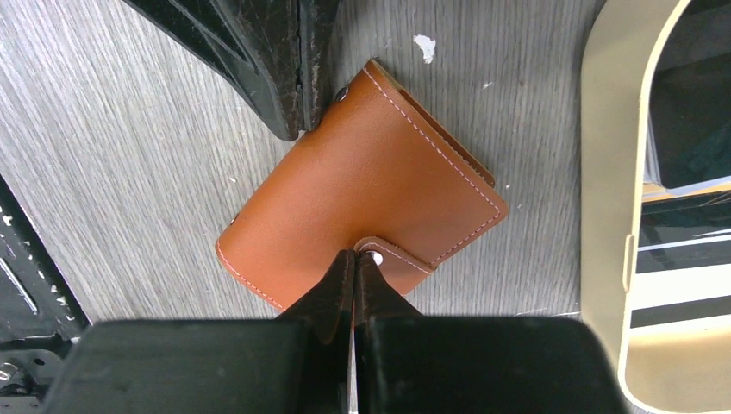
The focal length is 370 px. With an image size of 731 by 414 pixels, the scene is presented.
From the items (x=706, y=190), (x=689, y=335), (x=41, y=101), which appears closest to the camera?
(x=706, y=190)

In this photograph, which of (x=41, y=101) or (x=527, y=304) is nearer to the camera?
(x=41, y=101)

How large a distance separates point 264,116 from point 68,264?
145 mm

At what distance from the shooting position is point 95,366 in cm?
3.1

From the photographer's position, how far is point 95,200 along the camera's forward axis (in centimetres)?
17.2

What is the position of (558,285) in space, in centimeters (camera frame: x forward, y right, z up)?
(18.4, 9.8, -3.7)

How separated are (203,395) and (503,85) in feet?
0.46

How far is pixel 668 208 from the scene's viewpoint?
132 millimetres

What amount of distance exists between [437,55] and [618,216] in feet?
0.27

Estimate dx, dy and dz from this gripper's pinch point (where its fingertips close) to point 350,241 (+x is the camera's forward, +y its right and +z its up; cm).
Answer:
(-0.1, -0.1, 0.6)

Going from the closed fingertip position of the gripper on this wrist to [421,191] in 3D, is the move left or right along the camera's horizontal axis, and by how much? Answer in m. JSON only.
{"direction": "right", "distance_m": 0.025}

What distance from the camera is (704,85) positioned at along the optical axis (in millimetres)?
105

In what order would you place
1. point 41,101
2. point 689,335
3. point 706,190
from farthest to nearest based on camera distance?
point 689,335 > point 41,101 > point 706,190

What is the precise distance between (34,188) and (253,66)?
139mm

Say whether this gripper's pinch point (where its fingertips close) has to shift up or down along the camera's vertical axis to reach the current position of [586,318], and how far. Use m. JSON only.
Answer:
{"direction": "down", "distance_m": 0.033}

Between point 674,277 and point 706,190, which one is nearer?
point 706,190

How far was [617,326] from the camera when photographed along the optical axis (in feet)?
0.47

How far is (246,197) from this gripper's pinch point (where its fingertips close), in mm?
57

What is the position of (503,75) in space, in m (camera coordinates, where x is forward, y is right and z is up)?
(0.137, 0.053, 0.050)

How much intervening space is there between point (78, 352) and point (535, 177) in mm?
160

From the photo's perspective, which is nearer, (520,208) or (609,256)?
(609,256)

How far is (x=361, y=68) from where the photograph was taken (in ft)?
0.45

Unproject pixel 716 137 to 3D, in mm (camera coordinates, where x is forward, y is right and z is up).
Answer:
(106, 102, 21)

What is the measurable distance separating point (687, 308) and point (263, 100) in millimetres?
207

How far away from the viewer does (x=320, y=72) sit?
11.5cm

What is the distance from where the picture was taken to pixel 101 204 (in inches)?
6.80

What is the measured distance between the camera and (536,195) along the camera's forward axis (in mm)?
160
